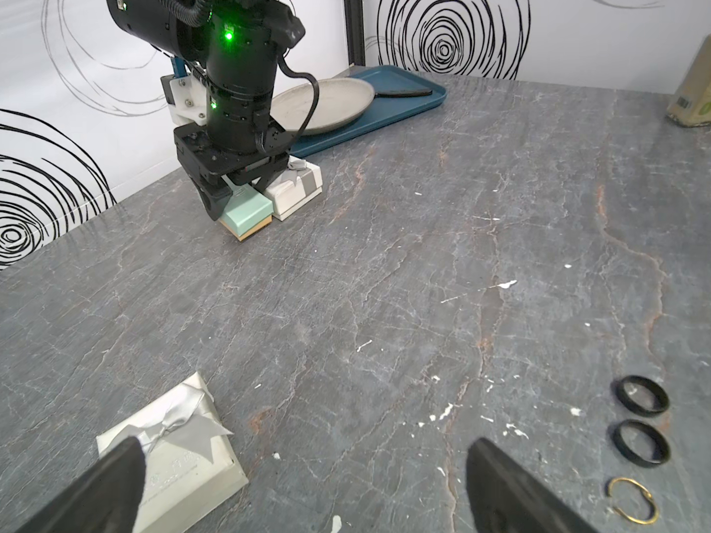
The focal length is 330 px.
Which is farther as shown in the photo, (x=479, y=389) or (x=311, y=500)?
(x=479, y=389)

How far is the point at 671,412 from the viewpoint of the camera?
0.778 feet

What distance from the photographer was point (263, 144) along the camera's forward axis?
0.304 m

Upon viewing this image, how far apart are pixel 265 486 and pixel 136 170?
1.718 ft

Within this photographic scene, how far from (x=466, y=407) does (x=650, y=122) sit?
0.439m

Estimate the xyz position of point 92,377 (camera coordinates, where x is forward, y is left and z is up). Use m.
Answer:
(0.275, 0.241, -0.095)

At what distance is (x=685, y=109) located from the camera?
439 mm

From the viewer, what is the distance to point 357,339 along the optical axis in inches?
11.23

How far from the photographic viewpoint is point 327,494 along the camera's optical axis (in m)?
0.212

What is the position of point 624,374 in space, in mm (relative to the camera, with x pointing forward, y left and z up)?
(255, -177, -67)

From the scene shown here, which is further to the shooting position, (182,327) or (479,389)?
(182,327)

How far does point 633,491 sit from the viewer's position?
21.0cm

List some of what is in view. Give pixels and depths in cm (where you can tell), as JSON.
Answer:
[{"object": "thinner golden-looking wire ring", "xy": [630, 500]}, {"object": "silver ribbon bow", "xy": [197, 432], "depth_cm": 20.0}, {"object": "table", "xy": [400, 267], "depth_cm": 33.6}, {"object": "white box", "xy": [296, 193], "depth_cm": 40.3}, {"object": "rings", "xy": [640, 443]}]

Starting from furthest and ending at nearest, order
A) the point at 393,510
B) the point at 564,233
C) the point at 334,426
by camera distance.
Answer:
the point at 564,233, the point at 334,426, the point at 393,510

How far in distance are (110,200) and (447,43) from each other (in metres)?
0.690

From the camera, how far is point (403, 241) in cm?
36.0

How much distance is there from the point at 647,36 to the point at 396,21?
41.8 centimetres

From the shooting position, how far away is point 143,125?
504mm
